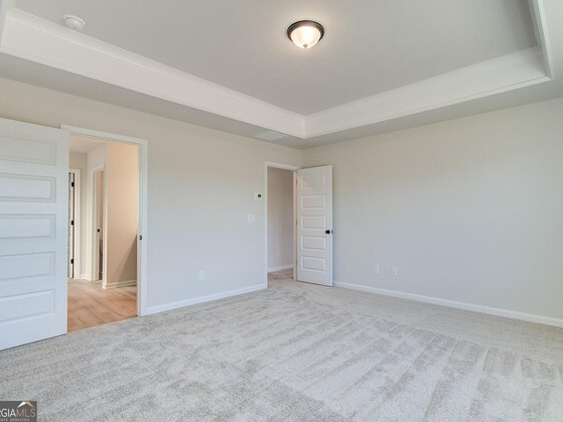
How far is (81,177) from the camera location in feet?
20.6

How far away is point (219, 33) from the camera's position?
2712 mm

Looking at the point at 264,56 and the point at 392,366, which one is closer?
the point at 392,366

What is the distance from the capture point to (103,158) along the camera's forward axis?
5.54 metres

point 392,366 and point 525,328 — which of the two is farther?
point 525,328

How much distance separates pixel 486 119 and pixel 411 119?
886 mm

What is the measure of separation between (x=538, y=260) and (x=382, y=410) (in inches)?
110

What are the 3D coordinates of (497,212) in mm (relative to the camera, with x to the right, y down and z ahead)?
(2640, 13, 3600)

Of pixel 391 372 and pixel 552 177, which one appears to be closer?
pixel 391 372

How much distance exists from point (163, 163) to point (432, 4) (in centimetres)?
334

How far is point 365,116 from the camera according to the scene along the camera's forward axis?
4197 mm

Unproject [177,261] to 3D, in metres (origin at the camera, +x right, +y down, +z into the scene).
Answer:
(-1.38, 0.67, 4.14)

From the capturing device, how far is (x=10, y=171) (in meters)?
2.91

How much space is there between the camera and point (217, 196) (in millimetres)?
4592

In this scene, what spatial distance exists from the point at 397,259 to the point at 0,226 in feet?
15.1

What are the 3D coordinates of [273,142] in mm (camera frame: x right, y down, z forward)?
(-130, -1189, 5302)

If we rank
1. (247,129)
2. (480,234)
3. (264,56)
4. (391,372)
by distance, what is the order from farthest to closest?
(247,129)
(480,234)
(264,56)
(391,372)

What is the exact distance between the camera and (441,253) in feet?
13.3

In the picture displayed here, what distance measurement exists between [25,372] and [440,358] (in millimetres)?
3357

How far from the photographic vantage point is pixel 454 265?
155 inches

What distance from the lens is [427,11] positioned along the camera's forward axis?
236 centimetres

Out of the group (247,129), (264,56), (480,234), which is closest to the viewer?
(264,56)

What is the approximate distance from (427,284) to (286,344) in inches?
95.0
